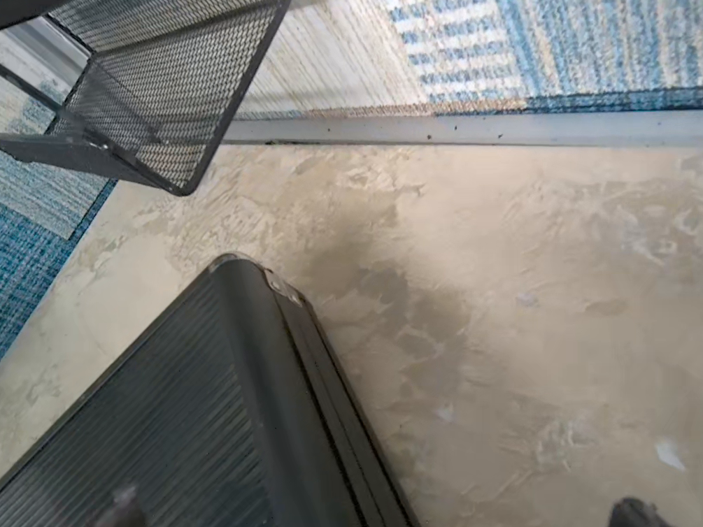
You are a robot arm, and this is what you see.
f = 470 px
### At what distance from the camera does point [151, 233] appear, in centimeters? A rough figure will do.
43

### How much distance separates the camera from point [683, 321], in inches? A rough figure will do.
6

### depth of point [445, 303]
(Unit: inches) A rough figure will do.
8

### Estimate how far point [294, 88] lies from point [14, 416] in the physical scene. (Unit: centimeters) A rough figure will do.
35

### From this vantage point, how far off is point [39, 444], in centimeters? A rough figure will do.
23

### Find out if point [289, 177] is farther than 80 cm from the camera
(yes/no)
no

